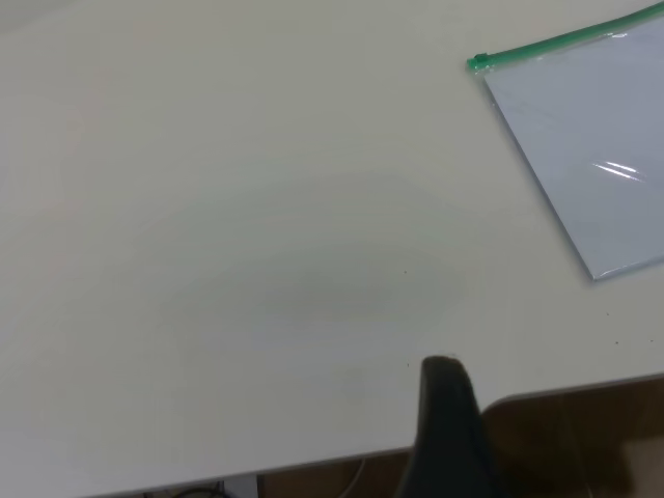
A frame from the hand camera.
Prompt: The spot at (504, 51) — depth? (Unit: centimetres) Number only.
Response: 58.8

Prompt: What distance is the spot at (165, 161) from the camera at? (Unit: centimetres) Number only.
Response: 55.3

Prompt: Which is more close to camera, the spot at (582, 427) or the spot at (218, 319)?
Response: spot at (218, 319)

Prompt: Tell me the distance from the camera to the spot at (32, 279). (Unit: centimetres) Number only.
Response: 50.9

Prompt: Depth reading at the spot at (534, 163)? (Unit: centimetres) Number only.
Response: 53.6

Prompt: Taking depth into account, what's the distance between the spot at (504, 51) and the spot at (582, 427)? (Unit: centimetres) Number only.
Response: 80.3

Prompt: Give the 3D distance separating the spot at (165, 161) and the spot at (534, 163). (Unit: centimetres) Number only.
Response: 31.5

